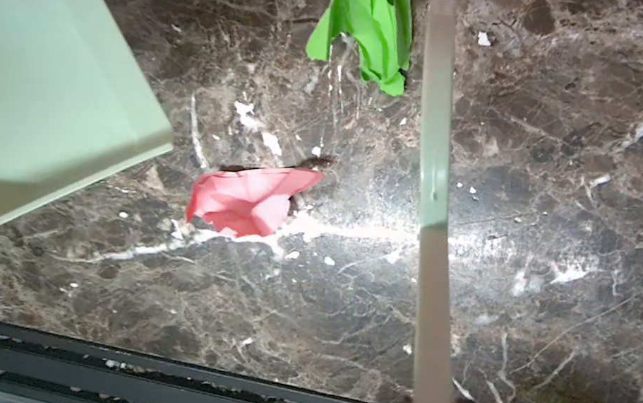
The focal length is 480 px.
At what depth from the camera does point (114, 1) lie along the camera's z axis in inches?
12.17

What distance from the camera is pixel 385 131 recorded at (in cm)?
27.1

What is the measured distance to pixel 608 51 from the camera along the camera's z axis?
21.2cm

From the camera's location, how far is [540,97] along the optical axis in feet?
0.760

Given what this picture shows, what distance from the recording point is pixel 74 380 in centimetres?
42.2

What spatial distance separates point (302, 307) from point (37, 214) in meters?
0.197

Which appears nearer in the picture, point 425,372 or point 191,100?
point 425,372

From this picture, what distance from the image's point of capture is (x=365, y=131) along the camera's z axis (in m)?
0.275

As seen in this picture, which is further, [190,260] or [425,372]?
[190,260]

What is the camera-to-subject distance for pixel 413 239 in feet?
0.932

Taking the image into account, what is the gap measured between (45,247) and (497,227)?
1.037 ft

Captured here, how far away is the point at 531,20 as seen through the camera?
222mm

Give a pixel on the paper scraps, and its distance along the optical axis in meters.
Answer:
(363,32), 0.241 meters

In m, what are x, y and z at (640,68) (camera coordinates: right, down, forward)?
(0.161, -0.062, 0.208)

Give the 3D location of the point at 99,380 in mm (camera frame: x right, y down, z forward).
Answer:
(-157, 122, 412)

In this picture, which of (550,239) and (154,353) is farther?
(154,353)

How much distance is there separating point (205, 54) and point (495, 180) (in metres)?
0.184

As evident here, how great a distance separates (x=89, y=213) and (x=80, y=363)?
0.388 feet
